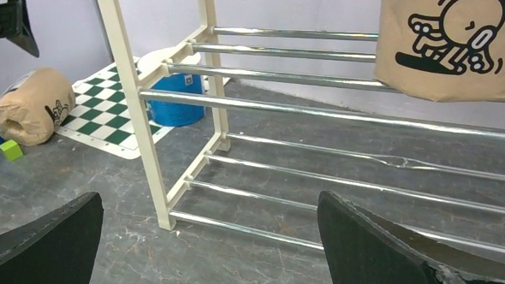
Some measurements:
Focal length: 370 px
Operator: Give the true size of the tan roll at (x=34, y=104) along its longest axis. Answer in mm. Leave out the unit.
Robot: 147
Operator: Let me know the depth of the small green cube. Answer in mm. Leave out the unit.
Robot: 619
Operator: What's the depth of the tan roll at (x=34, y=104) in this frame? Answer in mm. Leave out the unit.
Robot: 609
